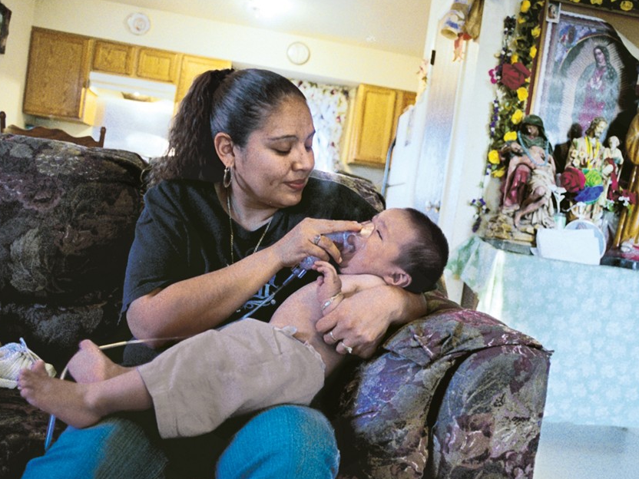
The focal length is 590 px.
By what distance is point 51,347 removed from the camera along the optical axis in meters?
1.57

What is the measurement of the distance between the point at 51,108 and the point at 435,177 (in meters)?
4.81

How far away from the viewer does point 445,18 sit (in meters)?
3.71

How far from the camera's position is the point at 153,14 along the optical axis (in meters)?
6.76

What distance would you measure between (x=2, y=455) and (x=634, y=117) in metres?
3.21

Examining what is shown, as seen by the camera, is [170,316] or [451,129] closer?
[170,316]

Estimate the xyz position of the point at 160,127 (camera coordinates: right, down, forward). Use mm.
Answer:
(-1707, -1214, 6511)

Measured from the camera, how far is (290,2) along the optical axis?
5.74 metres

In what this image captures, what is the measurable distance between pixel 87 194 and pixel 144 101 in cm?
560

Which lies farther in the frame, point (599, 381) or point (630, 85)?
point (630, 85)

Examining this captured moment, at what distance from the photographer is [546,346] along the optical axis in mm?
2570

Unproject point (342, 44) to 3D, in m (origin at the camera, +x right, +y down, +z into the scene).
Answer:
(0.28, -2.31, 6.98)

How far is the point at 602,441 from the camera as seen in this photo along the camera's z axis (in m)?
2.77

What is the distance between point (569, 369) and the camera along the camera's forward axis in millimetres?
2549

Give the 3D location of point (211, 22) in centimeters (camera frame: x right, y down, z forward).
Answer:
(-122, -247, 683)

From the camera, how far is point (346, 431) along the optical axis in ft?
3.43

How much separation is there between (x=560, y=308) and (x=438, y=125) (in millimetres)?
1654

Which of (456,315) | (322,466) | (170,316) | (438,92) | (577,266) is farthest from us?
(438,92)

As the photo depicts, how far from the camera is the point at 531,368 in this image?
103 cm

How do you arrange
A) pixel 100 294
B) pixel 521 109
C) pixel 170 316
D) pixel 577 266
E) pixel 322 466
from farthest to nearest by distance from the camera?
pixel 521 109
pixel 577 266
pixel 100 294
pixel 170 316
pixel 322 466

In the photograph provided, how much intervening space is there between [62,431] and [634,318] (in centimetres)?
242

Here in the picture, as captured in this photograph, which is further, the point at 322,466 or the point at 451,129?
the point at 451,129

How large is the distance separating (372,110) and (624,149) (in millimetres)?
4142
